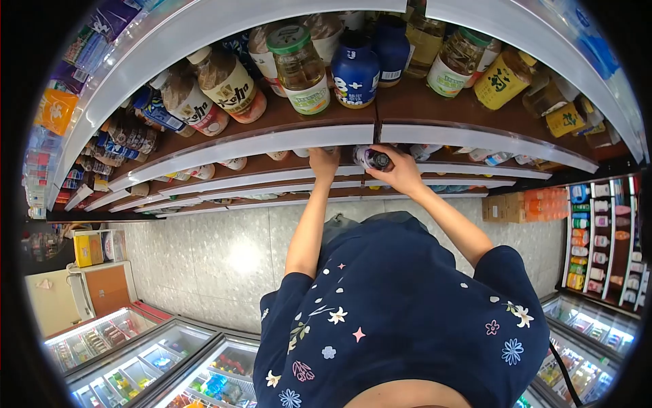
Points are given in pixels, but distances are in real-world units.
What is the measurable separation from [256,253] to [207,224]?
0.568 metres

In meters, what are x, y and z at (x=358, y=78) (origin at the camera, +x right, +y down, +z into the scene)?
(0.027, -0.180, 0.225)

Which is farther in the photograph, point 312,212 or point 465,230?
point 312,212

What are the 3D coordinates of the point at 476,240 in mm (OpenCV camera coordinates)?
(264, 43, 332)

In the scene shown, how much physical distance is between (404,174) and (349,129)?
169 millimetres

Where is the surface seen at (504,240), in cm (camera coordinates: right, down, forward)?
(147.9, 20.1, 140.4)

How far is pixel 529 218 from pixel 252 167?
151.7cm

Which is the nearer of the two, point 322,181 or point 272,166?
point 322,181

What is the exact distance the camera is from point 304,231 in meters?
0.416

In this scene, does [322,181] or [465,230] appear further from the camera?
[322,181]

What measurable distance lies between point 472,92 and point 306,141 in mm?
397

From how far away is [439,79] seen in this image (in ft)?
0.822

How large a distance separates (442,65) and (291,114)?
264mm

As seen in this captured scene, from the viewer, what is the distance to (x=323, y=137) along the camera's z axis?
466 mm

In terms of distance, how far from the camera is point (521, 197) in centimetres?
93.9

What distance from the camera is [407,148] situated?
59.4cm

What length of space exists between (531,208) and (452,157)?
87.1 centimetres

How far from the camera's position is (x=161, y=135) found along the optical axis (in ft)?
1.102

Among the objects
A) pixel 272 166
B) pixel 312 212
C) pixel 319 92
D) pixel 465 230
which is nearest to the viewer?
pixel 319 92

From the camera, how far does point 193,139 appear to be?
34.0 centimetres

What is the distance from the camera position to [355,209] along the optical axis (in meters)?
1.426

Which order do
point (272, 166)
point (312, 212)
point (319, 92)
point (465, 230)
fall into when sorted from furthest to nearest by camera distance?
point (272, 166), point (312, 212), point (465, 230), point (319, 92)

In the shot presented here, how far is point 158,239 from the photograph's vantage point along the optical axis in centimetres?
175.3
